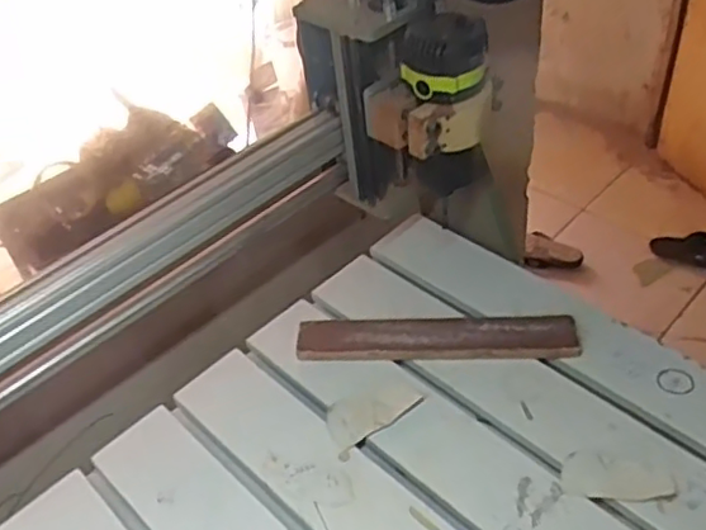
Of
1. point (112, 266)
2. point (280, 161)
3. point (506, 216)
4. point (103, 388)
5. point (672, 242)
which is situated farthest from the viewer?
point (672, 242)

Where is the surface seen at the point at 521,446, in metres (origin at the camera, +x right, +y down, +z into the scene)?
(0.163, 0.176, 0.706)

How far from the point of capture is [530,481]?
68.1cm

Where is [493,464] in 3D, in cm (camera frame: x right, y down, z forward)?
(13.4, 19.0, 69.8)

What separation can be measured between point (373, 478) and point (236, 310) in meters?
0.41

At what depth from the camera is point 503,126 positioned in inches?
59.26

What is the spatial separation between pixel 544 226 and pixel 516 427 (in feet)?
4.50

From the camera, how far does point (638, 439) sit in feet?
2.30

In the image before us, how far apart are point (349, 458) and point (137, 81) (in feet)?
7.75

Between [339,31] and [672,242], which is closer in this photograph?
[339,31]

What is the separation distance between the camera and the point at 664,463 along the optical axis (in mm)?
681

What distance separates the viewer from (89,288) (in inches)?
26.14

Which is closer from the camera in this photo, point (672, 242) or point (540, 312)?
point (540, 312)

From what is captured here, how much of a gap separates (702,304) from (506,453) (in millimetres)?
1311

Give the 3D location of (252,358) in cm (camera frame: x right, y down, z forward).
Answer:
(-11.1, 10.4, 81.3)

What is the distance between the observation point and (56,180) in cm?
102.5

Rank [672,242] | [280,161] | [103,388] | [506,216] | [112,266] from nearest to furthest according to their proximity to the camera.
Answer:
[112,266], [280,161], [103,388], [506,216], [672,242]

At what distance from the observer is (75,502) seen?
71.1 centimetres

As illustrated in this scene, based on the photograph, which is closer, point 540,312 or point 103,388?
point 540,312

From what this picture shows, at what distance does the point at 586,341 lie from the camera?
31.18 inches

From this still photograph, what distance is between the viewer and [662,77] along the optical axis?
2.06m

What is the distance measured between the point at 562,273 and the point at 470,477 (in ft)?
4.42

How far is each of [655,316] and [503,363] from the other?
121.6 centimetres
